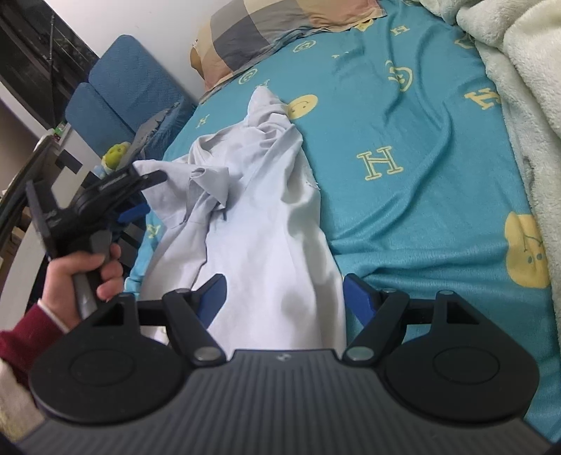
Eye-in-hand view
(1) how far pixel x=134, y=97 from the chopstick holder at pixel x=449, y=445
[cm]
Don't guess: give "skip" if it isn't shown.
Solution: skip
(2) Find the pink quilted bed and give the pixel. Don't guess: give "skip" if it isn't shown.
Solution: skip
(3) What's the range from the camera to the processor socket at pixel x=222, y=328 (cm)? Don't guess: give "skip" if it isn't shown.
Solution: skip
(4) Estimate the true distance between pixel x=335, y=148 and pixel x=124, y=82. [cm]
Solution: I get 128.5 cm.
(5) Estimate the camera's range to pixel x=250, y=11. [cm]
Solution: Pixel x=250, y=11 sits about 70.4 cm away.
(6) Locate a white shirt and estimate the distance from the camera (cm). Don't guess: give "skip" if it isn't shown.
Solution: x=259, y=224, 25.7 cm
